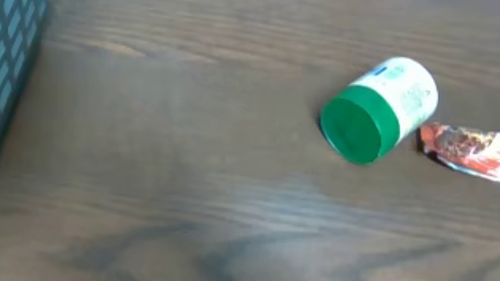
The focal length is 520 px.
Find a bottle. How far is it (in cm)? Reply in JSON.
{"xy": [381, 108], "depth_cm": 41.8}
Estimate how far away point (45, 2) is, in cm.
47.9
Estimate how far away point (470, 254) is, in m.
0.43
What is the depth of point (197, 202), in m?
0.44
